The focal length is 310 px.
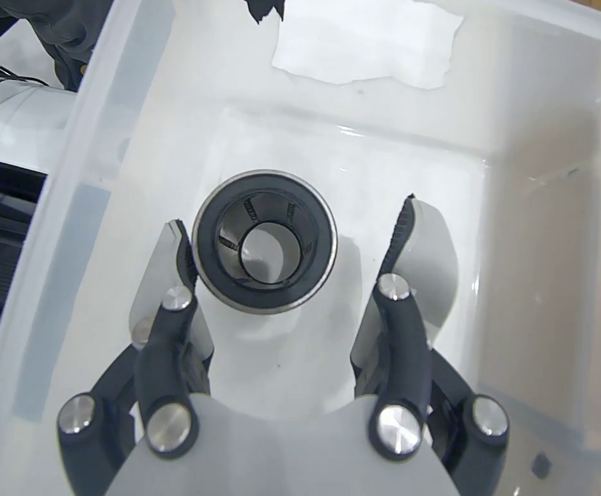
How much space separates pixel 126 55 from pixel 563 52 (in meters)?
0.157

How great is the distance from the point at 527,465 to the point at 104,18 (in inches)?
20.55

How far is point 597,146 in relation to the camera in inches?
4.71

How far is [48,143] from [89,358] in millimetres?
391

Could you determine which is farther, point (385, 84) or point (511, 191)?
point (511, 191)

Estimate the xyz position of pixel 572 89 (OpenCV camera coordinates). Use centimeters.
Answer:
(11.8, -6.8, 11.9)

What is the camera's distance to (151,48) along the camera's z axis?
102 mm

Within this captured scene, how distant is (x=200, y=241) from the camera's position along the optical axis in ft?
0.350

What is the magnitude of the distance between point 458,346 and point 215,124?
19.6cm

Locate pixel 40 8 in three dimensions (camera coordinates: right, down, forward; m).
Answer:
(-0.286, -0.260, 0.285)

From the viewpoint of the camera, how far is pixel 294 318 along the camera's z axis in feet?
0.579

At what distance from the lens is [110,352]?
164 mm

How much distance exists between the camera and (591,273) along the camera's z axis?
11.7 centimetres

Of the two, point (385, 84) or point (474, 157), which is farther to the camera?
point (474, 157)

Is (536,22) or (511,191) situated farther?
(511,191)

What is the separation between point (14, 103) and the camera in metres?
0.401

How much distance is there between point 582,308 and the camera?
118mm

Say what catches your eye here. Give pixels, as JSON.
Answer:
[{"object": "steel linear bearing", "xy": [264, 250]}]
